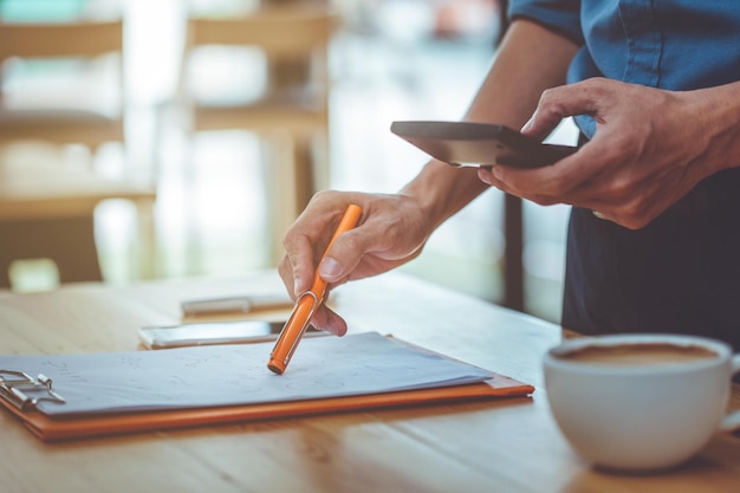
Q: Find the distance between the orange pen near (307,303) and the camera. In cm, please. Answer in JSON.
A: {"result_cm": 130.0}
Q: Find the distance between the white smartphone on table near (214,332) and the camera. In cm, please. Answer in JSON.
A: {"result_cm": 139.4}
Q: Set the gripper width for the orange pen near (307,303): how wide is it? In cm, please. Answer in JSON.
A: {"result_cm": 1.5}
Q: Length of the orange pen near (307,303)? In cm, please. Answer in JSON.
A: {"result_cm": 12.9}
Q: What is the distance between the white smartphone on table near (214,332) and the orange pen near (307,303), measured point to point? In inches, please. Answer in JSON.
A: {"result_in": 4.8}
